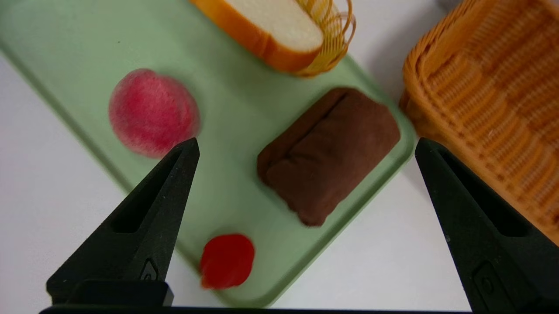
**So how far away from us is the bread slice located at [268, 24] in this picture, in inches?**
Approximately 9.0in

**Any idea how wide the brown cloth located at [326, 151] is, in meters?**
Approximately 0.083m

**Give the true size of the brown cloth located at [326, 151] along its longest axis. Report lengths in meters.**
Approximately 0.123m

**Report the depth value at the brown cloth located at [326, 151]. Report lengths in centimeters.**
Approximately 24.0cm

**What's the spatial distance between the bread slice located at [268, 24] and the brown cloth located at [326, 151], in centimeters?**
Approximately 11.4cm

